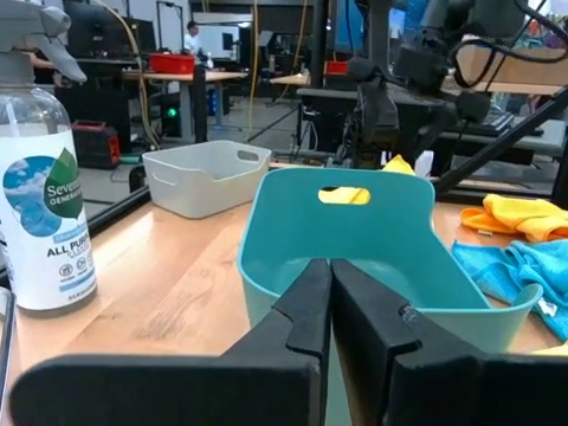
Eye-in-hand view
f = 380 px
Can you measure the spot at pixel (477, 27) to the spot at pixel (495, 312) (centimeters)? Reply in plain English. Just about 34.3cm.
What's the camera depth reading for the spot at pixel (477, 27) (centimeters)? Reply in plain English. Roughly 41.3cm.
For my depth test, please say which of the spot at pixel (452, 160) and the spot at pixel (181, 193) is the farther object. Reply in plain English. The spot at pixel (452, 160) is deeper.
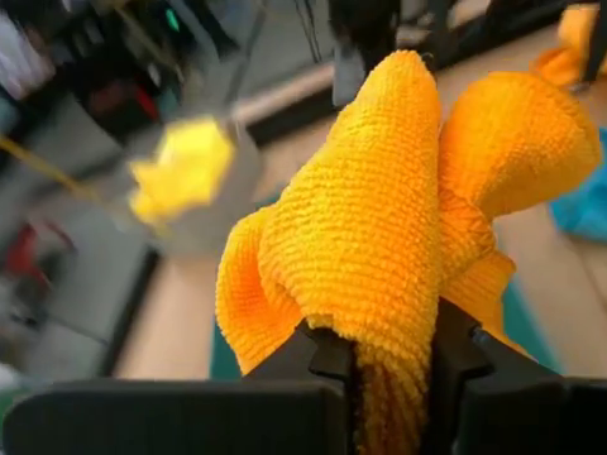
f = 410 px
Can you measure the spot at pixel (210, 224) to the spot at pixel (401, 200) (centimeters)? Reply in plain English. Just about 46.8cm.
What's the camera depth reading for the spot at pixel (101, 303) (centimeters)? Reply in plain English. Roughly 260.6cm.
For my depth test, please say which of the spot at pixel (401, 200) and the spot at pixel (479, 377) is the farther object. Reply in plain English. The spot at pixel (401, 200) is deeper.
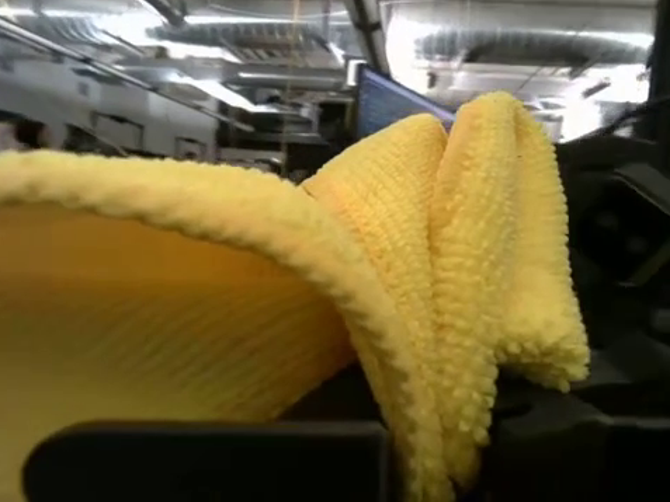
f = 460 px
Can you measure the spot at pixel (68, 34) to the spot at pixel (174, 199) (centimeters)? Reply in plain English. Just about 557.6cm.
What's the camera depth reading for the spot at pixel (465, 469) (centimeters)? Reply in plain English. Roughly 6.5cm.
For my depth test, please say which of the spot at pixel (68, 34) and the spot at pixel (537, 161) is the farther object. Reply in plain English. The spot at pixel (68, 34) is deeper.
